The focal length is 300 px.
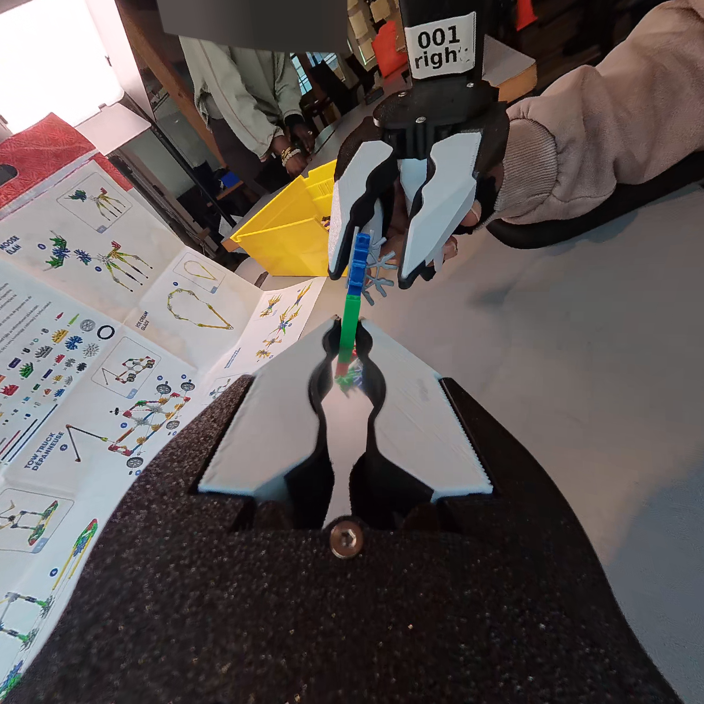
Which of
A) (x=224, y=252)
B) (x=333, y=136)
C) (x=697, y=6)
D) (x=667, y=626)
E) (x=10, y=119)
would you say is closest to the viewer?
(x=667, y=626)

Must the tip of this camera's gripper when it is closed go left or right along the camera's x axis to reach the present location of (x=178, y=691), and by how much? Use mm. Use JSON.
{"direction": "left", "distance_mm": 22}

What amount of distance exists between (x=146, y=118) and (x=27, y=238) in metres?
0.422

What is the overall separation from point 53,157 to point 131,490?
0.549m

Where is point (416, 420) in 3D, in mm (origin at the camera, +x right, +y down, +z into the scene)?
(18, 19, 81)

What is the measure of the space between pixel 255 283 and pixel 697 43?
632mm

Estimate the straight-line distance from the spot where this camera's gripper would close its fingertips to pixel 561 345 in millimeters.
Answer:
160

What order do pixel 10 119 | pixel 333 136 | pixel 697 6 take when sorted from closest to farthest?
pixel 697 6 → pixel 10 119 → pixel 333 136

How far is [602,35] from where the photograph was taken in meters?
1.802

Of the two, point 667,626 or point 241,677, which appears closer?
point 241,677

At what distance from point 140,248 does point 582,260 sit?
1.789ft

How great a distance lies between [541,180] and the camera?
0.772 feet

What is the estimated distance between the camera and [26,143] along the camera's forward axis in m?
0.363

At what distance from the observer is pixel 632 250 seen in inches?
9.08

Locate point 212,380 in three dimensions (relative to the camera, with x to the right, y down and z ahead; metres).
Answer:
(-0.207, 0.042, 0.439)

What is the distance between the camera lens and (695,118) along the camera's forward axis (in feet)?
0.704

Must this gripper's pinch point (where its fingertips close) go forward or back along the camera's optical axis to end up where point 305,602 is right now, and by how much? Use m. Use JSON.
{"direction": "back", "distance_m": 0.108}

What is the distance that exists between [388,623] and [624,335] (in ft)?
0.771

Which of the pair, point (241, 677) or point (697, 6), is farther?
point (697, 6)

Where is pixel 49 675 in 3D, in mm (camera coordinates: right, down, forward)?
(-42, 45, 41)

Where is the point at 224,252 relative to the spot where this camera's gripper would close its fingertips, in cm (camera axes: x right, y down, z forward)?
(-72.6, -54.9, 152.5)

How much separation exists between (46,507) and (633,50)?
67.0 cm

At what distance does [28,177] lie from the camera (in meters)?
0.383

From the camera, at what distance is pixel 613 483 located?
0.150 metres

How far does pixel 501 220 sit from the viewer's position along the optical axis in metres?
0.316

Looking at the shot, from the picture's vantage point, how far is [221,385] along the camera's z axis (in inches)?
16.47

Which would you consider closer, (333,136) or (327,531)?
(327,531)
